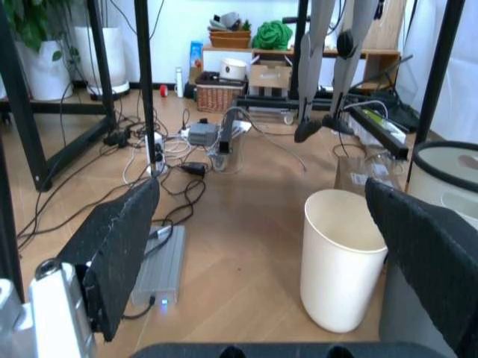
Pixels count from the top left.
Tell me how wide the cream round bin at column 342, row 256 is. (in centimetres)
I'd say 19.6 cm.
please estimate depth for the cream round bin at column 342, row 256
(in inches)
It's roughly 21.9 in from the lens.
